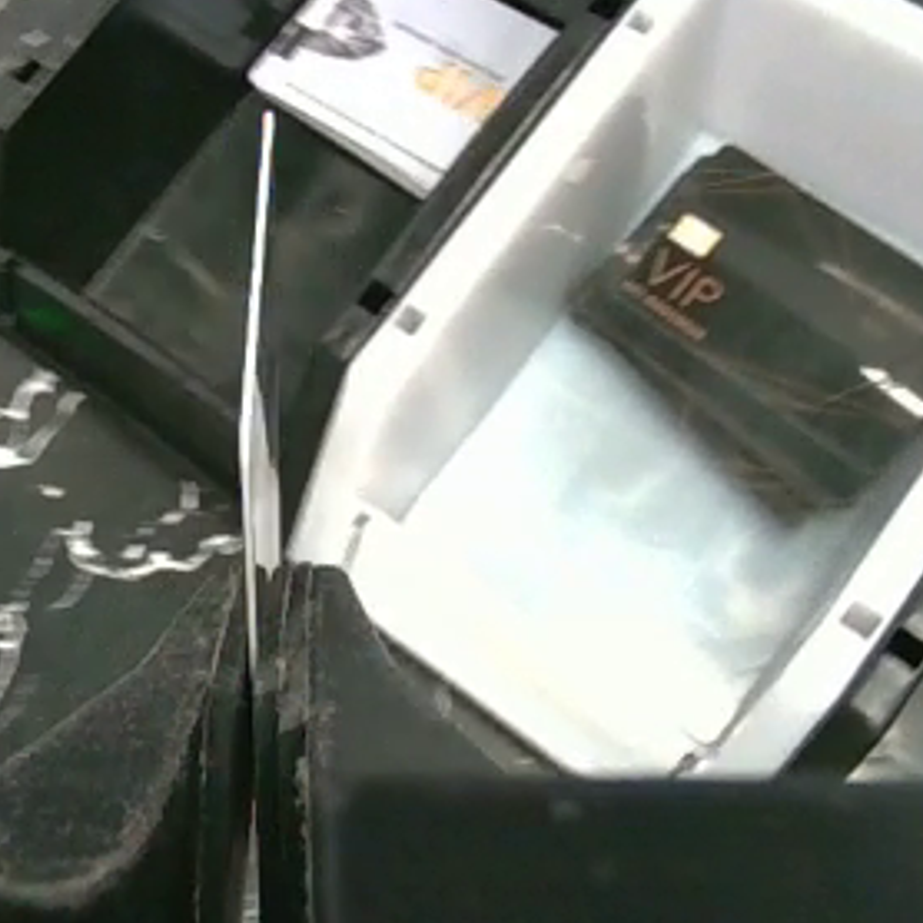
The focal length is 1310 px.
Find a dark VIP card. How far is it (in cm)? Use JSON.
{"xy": [775, 313], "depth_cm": 33.6}
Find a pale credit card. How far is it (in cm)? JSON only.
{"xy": [396, 54], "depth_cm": 38.3}
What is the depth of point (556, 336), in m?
0.360
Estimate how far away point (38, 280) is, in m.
0.349
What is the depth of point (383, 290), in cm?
29.1
